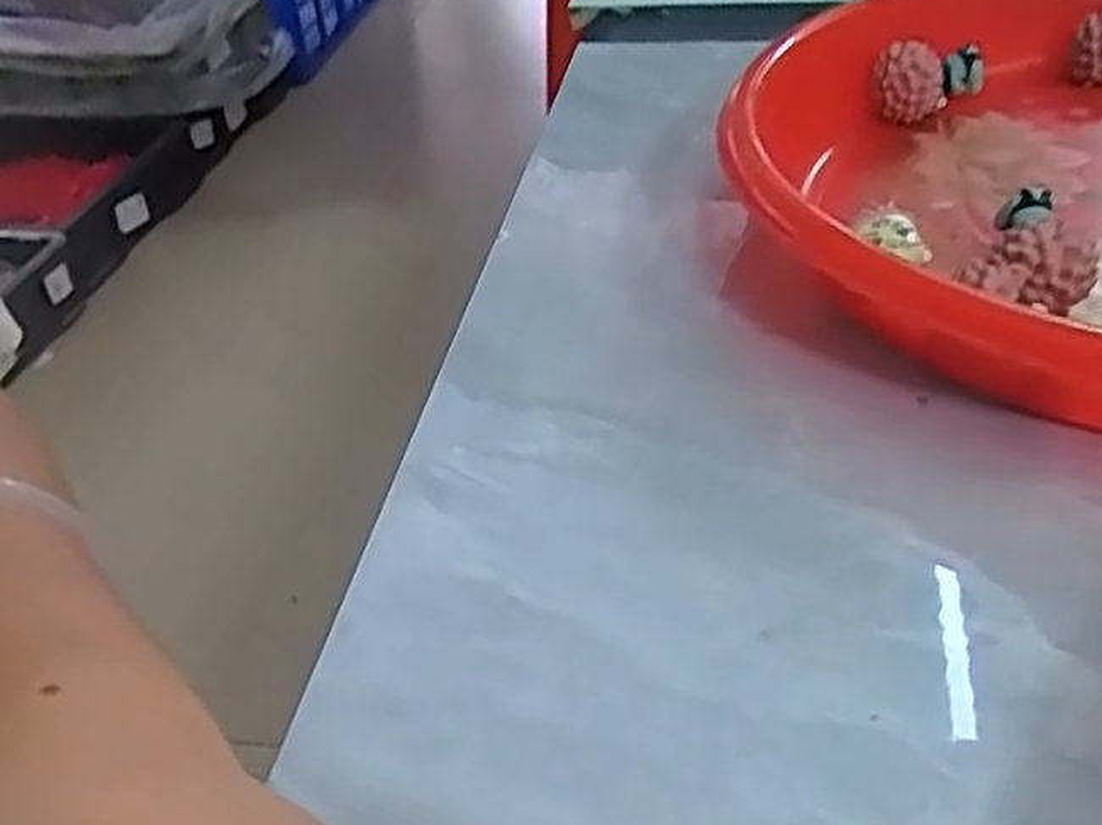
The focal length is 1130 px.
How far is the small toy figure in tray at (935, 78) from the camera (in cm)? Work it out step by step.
Edges: (872, 83), (983, 83)
Physical size: about 3.0 cm
Apparent size = 983 - 872 = 111 px
Depth = focal length * physical size / apparent size = 1130 * 3.0 / 111 = 30.5 cm
